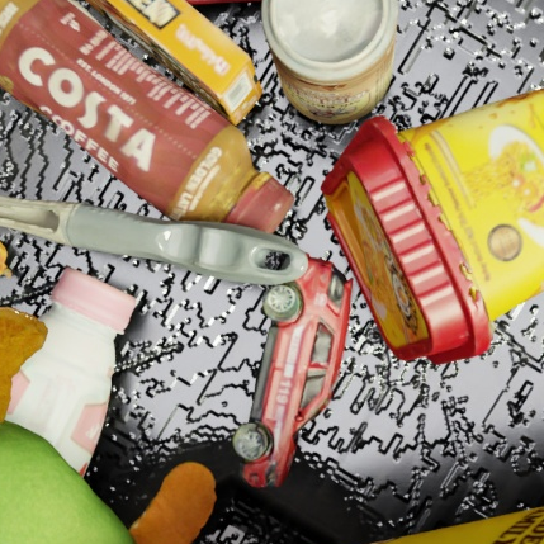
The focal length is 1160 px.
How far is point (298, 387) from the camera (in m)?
0.558
